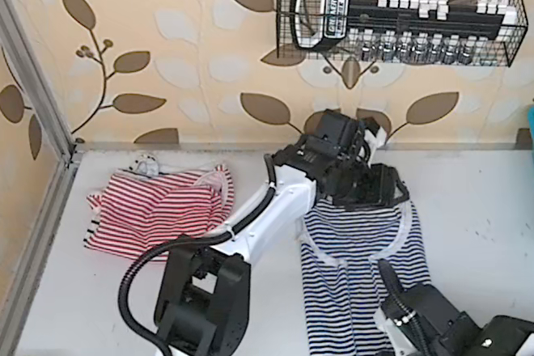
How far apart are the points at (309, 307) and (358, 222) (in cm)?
20.5
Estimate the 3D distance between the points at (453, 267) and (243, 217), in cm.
49.0
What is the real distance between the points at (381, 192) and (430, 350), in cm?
31.0
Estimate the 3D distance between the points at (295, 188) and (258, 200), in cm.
5.7
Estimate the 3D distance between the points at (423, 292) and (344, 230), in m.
0.44
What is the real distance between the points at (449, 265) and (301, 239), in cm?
26.6
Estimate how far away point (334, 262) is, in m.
1.04
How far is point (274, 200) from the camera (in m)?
0.73
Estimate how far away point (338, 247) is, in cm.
107.8
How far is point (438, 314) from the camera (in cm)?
66.1
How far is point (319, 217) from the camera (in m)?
1.10
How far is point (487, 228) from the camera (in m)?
1.10
